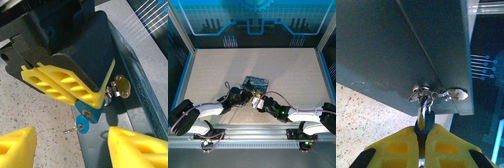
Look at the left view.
> How far ahead, along the approach direction, is the tiny key at (81, 125) from the gripper fingers?
It's 1.8 centimetres.
> How far ahead, along the approach direction, is the padlock at (91, 111) from the gripper fingers?
It's 2.4 centimetres.
> Verify: TCP axis passes within 2.6 centimetres of the tiny key at (81, 125).
yep
> Is the padlock at (91, 111) sitting left or right of the fingertips?
Hmm, right.
